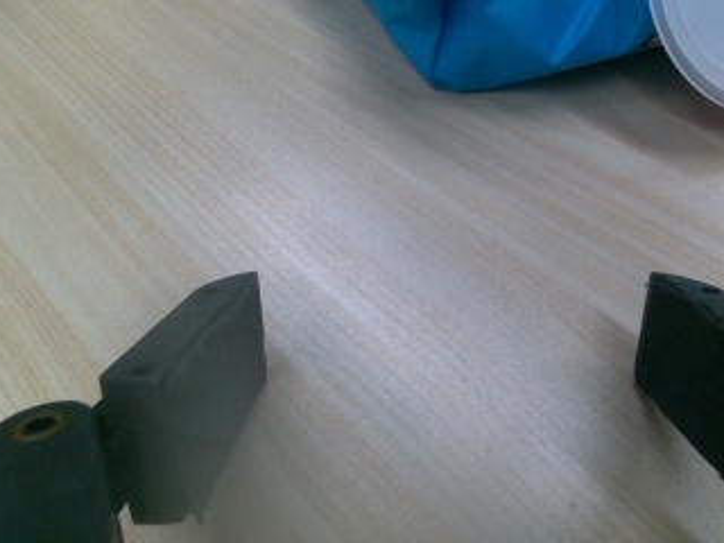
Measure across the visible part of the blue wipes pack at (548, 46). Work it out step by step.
True size: about 6.4 cm
Edges: (397, 46), (643, 46)
Size in pixels = 643 - 397 = 246 px
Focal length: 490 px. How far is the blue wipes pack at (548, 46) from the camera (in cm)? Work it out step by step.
Distance from the camera = focal length * true size / size in pixels = 490 * 6.4 / 246 = 12.7 cm
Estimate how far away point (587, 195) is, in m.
0.125
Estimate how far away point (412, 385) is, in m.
0.102
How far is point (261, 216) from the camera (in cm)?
12.3
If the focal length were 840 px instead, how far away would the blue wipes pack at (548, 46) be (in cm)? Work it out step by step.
Distance from the camera = focal length * true size / size in pixels = 840 * 6.4 / 246 = 21.9 cm
